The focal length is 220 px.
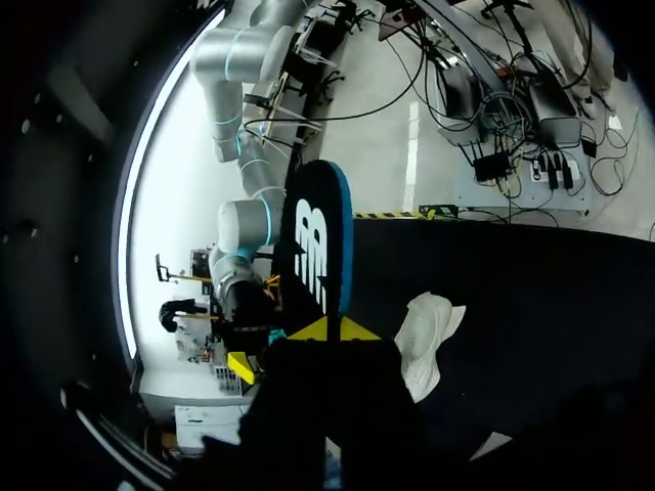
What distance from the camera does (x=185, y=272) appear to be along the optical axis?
8.187 ft

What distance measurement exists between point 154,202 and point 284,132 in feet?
7.557

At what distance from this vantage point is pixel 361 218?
2.123ft

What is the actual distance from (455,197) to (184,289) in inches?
131.49

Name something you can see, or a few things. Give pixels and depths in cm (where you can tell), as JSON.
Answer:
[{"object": "insole", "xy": [315, 247]}, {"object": "shoe", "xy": [429, 339], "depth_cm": 31.6}]

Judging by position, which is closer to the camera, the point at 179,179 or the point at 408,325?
the point at 408,325

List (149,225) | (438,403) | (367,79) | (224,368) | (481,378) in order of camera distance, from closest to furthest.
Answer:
(481,378) → (438,403) → (367,79) → (149,225) → (224,368)

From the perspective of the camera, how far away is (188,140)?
2363 mm

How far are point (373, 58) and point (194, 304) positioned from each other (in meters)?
3.816

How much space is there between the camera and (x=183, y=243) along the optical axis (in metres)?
2.485

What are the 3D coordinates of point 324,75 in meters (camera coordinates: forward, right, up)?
(2.874, -0.171, 2.759)

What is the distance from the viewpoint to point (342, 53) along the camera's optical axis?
2.695 metres

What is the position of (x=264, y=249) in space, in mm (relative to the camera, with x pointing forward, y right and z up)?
(3229, -1097, -167)

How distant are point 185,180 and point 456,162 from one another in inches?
124.50

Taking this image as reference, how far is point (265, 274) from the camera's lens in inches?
128.33

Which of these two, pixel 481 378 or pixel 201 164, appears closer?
pixel 481 378

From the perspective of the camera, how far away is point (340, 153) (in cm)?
229.6

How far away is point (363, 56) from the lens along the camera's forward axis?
215.6cm
